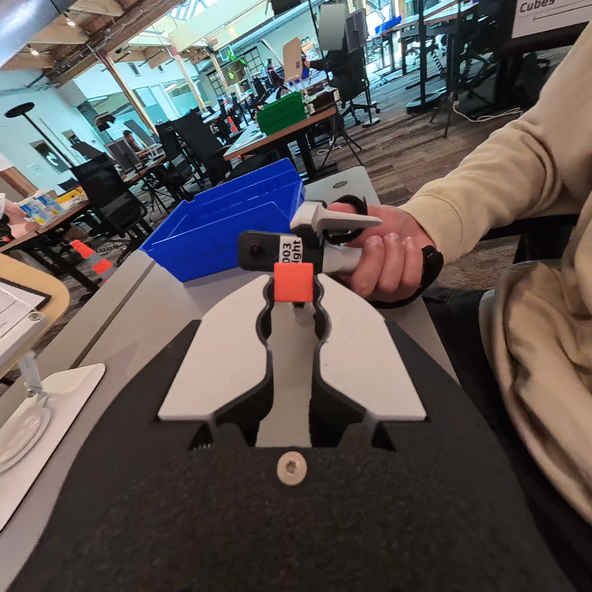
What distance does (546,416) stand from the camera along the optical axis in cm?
24.5

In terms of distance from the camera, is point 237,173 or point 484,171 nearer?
point 484,171

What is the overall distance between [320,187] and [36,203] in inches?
107.09

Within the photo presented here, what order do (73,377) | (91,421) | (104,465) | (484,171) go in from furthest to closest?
(73,377) → (91,421) → (484,171) → (104,465)

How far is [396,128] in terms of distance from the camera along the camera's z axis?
292.9cm

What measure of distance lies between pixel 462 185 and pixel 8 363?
0.560 metres

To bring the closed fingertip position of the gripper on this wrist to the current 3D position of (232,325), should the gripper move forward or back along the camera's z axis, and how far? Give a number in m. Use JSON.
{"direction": "back", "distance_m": 0.052}

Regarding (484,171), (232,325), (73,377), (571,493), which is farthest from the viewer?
(73,377)

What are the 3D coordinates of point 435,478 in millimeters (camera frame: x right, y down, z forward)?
(27, 35, 48)

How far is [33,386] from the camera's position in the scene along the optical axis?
39.2cm

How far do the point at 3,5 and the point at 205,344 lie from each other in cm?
558.8

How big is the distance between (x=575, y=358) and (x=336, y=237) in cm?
28.7

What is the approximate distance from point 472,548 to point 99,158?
3.312 m

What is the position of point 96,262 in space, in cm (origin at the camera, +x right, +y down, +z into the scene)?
(-130.1, -21.6, 161.8)

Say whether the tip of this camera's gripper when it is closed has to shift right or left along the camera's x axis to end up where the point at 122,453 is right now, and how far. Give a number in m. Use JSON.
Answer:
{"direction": "left", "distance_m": 0.037}

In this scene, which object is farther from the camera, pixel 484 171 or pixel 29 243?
pixel 29 243

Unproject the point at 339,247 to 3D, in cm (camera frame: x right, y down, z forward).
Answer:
(3.8, -4.3, 22.1)

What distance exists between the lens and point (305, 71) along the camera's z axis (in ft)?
8.788

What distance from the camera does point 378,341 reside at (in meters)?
0.084

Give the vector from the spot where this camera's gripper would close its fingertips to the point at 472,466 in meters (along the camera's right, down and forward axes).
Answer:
(0.039, 0.046, -0.090)

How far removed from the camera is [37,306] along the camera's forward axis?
334 millimetres

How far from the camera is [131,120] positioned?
406.6 centimetres

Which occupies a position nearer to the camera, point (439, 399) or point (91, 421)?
point (439, 399)

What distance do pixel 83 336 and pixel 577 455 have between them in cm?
76.4

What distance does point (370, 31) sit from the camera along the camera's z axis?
4.427 metres

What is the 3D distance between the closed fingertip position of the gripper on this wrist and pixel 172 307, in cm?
40.8

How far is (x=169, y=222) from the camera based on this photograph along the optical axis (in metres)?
0.545
